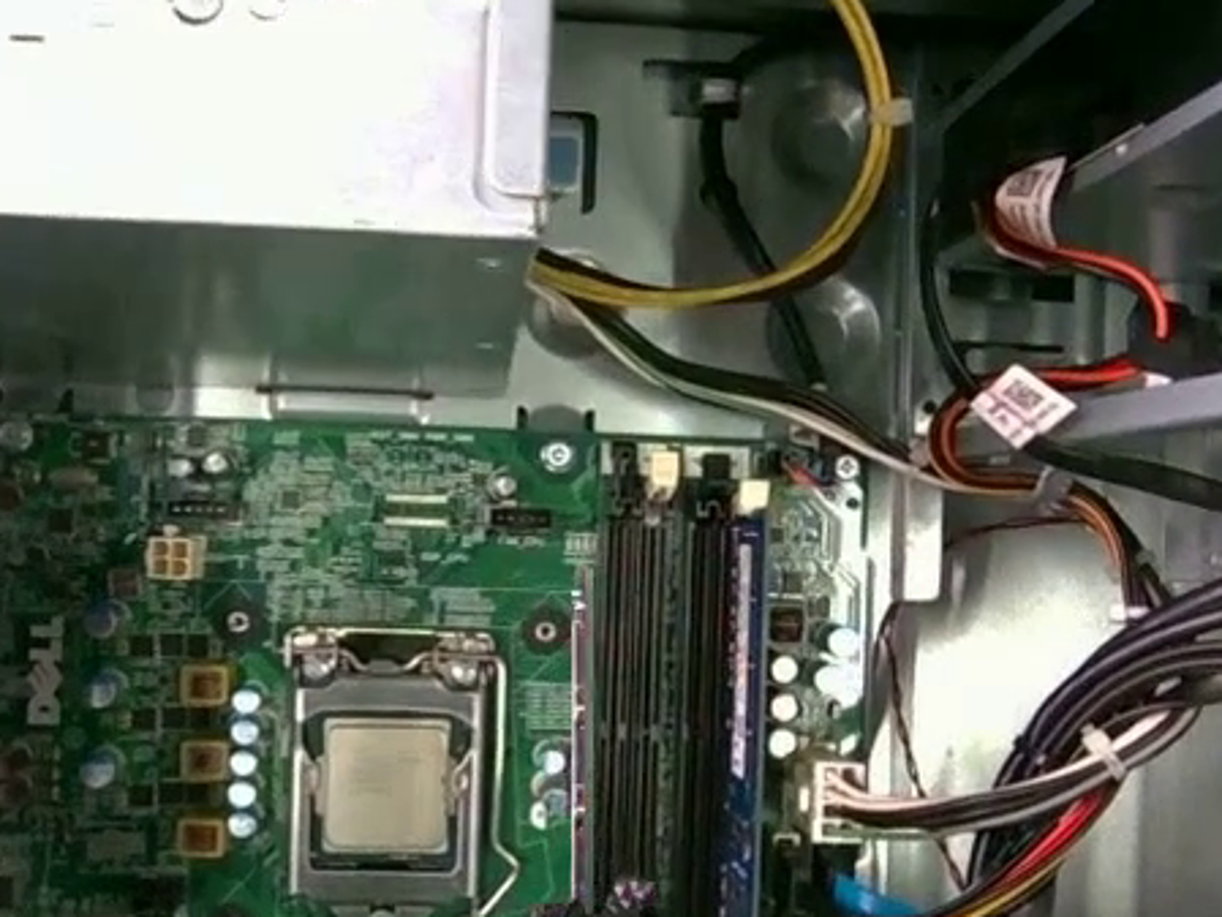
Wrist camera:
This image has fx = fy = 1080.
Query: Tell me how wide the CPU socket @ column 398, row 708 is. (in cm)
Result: 4.7
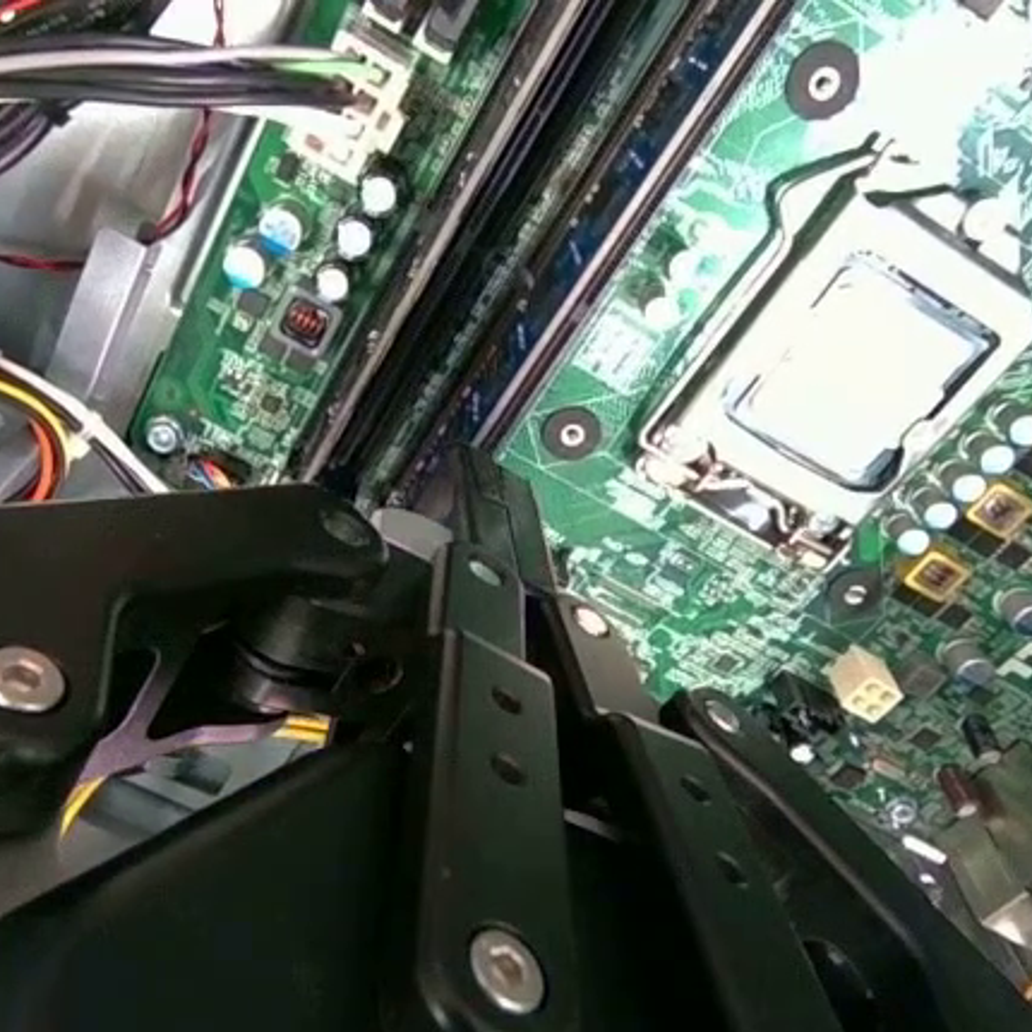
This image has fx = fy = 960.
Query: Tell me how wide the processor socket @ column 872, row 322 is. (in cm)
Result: 5.2
